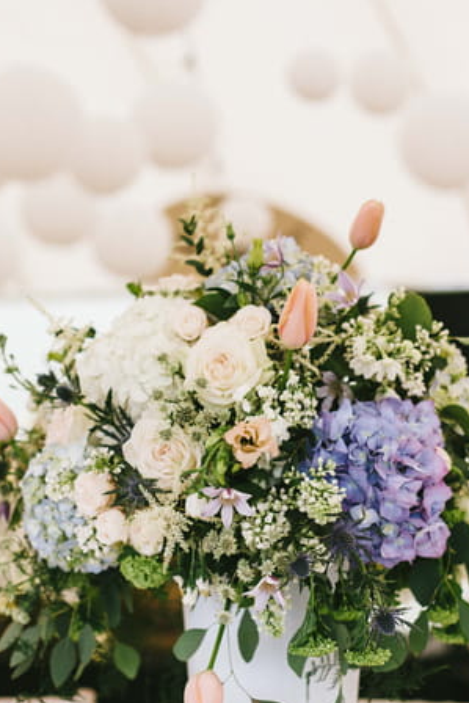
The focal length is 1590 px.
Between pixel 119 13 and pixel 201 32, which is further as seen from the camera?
pixel 201 32

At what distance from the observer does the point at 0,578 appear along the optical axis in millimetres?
1987

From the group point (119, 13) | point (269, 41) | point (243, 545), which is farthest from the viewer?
point (269, 41)

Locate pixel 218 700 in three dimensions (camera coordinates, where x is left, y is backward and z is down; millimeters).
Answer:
(17, -1745, 385)

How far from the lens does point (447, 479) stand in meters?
1.84

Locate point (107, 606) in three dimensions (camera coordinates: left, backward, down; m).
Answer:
(0.15, -1.93, 0.31)

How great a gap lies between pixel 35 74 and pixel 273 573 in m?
3.46

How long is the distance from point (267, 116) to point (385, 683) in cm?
747

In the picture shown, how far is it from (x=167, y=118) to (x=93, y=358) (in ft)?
13.5

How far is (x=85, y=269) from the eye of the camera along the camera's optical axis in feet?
35.0

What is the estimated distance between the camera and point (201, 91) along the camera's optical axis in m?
6.01

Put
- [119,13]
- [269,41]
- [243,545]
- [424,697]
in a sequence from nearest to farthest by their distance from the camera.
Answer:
[243,545], [119,13], [424,697], [269,41]

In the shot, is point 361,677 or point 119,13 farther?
point 119,13

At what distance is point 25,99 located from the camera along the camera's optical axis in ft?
16.1

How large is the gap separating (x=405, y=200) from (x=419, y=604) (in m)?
7.90

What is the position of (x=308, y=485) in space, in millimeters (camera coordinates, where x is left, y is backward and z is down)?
(-79, -1702, 144)

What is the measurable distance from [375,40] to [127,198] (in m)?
2.04

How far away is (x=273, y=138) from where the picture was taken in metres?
9.30

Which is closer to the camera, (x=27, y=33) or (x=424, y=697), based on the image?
(x=424, y=697)

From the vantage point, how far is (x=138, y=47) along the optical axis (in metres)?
9.16

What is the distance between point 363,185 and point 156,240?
2.88 m

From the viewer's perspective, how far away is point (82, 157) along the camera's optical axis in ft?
18.8

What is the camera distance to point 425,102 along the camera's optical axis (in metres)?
5.49
